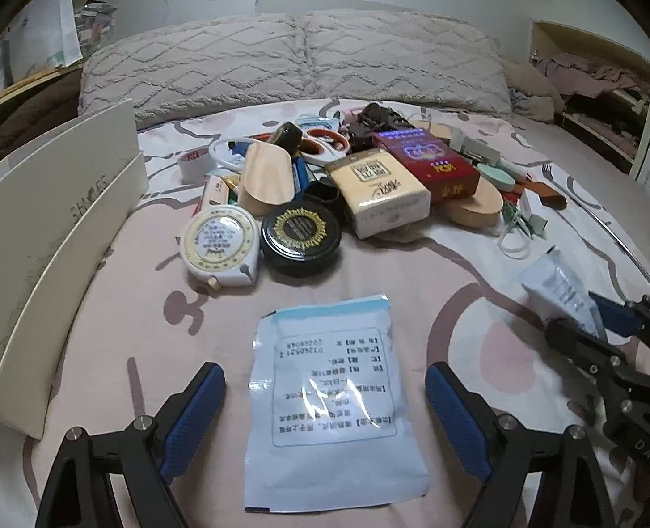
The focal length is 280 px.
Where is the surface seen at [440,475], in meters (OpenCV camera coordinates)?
(0.048, 0.084, 0.080)

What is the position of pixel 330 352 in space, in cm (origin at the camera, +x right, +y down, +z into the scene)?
(0.2, 3.9, 11.8)

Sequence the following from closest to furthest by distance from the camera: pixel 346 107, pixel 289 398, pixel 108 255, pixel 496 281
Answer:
pixel 289 398 < pixel 496 281 < pixel 108 255 < pixel 346 107

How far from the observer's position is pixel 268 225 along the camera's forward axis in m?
0.162

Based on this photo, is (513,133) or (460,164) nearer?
(460,164)

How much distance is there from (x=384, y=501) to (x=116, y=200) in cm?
30.6

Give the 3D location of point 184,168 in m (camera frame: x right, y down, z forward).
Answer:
(-0.153, -0.109, 0.264)

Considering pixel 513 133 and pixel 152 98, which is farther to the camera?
pixel 152 98

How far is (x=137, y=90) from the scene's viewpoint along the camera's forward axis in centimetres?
46.3

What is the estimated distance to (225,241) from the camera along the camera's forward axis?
0.158 m

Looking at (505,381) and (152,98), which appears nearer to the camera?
(505,381)

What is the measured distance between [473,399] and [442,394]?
0.050 feet

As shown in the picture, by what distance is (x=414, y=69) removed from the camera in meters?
0.594

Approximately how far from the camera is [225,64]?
516 mm

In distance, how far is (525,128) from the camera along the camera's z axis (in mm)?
649

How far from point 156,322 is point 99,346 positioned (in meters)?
0.046

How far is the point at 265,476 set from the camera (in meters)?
0.082

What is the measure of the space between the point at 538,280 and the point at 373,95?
64.9 centimetres

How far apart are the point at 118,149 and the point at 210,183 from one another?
0.125 metres

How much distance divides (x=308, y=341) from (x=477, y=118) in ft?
1.845

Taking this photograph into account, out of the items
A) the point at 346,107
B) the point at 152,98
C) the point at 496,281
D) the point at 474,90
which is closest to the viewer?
the point at 496,281

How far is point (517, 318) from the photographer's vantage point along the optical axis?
5.34 inches

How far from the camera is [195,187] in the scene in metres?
0.263
